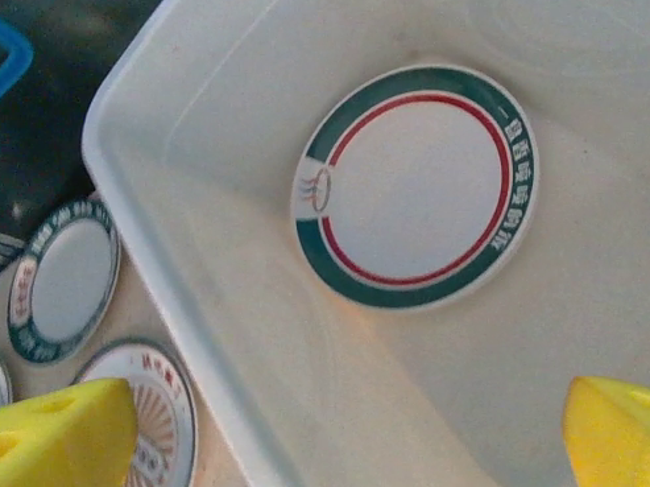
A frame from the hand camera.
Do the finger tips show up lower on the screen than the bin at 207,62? yes
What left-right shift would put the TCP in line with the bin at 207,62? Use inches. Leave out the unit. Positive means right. -3.5
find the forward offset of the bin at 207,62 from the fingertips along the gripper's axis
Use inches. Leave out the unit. 10.6
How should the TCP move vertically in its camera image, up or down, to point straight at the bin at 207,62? up
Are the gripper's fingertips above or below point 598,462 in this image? above
